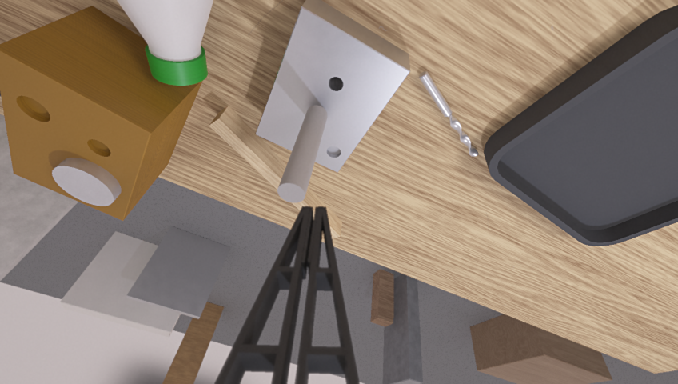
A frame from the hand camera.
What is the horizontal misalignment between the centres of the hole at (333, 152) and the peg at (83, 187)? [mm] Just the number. 152
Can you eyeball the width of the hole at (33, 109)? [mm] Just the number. 16
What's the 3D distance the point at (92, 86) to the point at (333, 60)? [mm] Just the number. 126
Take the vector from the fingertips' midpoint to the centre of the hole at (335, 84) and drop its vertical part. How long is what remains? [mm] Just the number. 6
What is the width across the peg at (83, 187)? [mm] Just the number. 35
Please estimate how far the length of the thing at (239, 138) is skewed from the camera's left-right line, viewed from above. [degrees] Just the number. 55
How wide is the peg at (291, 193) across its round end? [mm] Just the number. 13
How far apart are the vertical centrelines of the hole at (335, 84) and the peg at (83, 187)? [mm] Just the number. 163
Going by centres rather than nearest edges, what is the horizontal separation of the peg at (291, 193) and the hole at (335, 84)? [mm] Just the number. 24
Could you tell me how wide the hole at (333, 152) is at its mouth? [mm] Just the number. 10
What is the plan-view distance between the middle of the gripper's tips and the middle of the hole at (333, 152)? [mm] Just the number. 46
